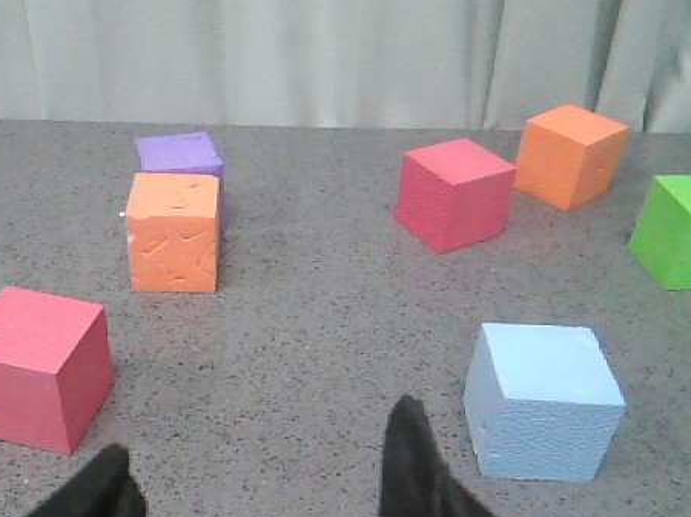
In the real world, how wide is the blue block at (542, 399) in centimetres? No need to be exact. Spell it out.
Answer: nine centimetres
what is distance of the dull red cube at (31, 361) to the camera
Report lengths in centimetres. No need to be exact. Spell it out.
Answer: thirty-eight centimetres
